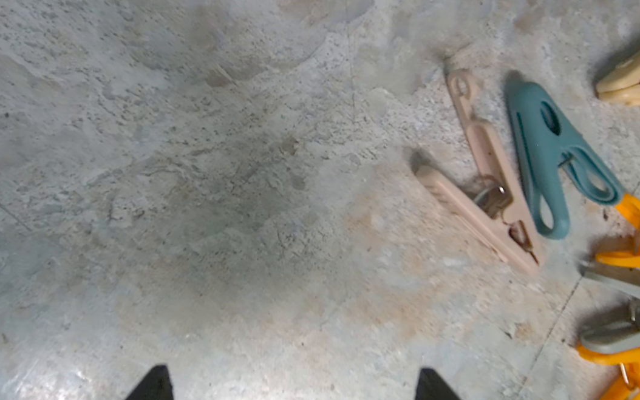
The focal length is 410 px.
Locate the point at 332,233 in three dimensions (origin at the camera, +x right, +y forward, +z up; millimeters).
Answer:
(4, 155, -11)

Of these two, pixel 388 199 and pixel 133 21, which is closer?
pixel 133 21

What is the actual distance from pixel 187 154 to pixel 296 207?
43mm

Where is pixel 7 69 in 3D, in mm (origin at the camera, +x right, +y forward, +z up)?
(-101, 121, 39)

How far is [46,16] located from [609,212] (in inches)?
9.23

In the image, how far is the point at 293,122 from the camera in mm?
148

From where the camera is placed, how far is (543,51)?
0.18 m

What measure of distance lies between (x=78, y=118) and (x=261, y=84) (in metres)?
0.06

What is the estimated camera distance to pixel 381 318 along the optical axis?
0.16 meters

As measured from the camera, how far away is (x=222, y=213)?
0.470 ft

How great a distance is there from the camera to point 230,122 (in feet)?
0.47

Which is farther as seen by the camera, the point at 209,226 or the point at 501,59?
the point at 501,59

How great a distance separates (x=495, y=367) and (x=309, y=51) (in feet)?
0.45

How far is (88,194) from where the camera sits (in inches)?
5.15

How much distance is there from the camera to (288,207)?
0.15 metres

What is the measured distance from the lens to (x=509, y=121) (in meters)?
0.17

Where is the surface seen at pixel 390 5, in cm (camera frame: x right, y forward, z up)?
(2.7, 15.5, 7.2)

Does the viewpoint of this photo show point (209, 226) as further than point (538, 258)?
No

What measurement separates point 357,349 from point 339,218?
46mm

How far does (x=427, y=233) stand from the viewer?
16.6cm

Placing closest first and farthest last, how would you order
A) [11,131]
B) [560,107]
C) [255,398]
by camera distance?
[11,131], [255,398], [560,107]

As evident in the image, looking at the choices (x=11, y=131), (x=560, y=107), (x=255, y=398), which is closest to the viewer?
(x=11, y=131)

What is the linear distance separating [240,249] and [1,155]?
8.2 centimetres
